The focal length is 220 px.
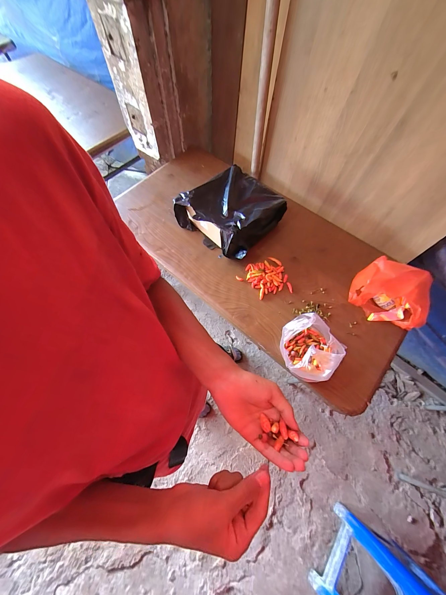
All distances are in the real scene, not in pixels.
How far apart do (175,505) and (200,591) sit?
1282 millimetres

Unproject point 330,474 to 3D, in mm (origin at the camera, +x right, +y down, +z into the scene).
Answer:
(566, 925, 1148)

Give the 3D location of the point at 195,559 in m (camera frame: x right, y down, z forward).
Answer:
(-0.128, 1.208, 1.012)

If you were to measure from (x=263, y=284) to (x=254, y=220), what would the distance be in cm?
22.1

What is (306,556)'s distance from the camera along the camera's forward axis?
3.319ft

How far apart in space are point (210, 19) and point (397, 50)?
64.4 centimetres

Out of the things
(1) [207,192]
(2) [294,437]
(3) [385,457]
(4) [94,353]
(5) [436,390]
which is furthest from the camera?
(5) [436,390]

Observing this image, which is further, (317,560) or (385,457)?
(385,457)

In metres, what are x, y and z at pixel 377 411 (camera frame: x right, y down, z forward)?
(0.897, 0.660, 1.272)

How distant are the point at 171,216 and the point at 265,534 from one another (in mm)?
1526

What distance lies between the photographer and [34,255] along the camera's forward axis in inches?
6.02

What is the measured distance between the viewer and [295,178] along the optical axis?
39.91 inches

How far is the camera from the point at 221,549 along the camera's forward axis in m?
0.230

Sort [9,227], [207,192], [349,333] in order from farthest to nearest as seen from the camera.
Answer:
[207,192]
[349,333]
[9,227]

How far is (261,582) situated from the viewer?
983 millimetres

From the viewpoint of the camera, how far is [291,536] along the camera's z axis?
104.5 cm

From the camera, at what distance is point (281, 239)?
2.859ft

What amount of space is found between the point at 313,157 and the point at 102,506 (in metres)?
1.176

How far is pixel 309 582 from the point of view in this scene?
96.5 cm

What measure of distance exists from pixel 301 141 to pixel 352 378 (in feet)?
2.988

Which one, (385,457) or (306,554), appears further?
(385,457)

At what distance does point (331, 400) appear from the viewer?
645mm

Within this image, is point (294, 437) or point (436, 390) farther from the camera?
point (436, 390)
